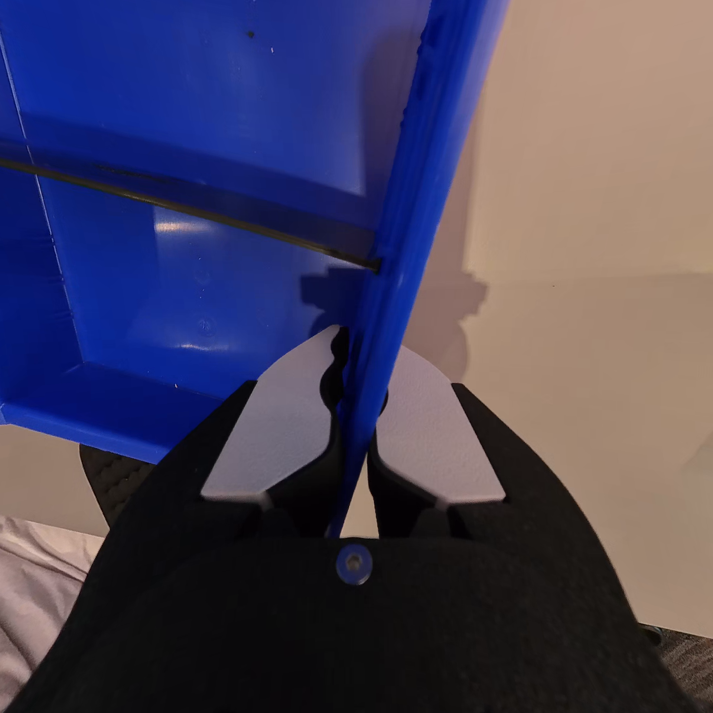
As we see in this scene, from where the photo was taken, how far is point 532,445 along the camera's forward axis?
0.19 metres

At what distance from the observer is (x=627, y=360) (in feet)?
0.52

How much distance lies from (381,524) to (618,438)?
6.38 inches

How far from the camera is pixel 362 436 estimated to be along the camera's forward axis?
0.09 metres

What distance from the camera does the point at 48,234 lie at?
17.1 centimetres

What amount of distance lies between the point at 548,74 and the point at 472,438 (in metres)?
0.14

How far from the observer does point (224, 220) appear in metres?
0.10

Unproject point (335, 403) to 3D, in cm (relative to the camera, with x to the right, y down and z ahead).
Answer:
(-0.7, 1.7, 10.5)

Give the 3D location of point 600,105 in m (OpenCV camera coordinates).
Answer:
(0.095, -0.097, 0.116)

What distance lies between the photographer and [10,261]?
159 mm

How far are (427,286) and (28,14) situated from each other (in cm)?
21.2

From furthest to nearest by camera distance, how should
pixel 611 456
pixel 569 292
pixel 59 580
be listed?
pixel 59 580, pixel 611 456, pixel 569 292

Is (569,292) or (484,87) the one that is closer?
(484,87)

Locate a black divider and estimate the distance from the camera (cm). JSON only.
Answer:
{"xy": [193, 210], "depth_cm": 11.5}

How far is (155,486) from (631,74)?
202 mm

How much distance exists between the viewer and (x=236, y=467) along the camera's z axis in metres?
0.07

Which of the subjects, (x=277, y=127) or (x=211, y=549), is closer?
(x=211, y=549)

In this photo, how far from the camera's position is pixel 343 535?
0.859ft

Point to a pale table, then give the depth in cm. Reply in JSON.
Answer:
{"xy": [578, 347], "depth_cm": 16.0}
